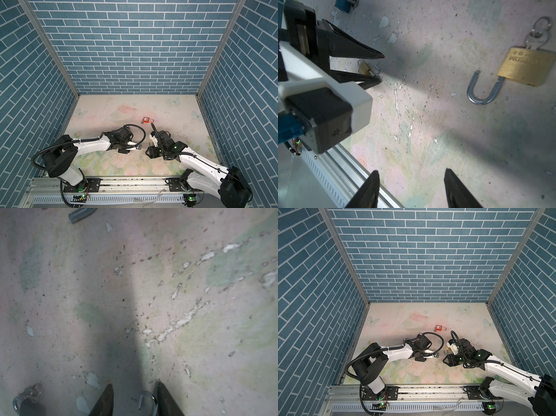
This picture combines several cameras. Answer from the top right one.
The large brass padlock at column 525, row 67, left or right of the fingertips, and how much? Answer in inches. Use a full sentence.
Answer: Lining my fingers up with the large brass padlock at column 525, row 67 takes a sideways move of 4.3 inches right.
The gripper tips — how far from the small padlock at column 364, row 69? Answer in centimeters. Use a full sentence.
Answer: The small padlock at column 364, row 69 lies roughly 18.3 centimeters from the fingertips.
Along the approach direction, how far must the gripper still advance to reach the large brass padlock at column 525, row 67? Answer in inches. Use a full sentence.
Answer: Counting only the direction the gripper points, the large brass padlock at column 525, row 67 is ahead of the jaw tips by 2.0 inches.
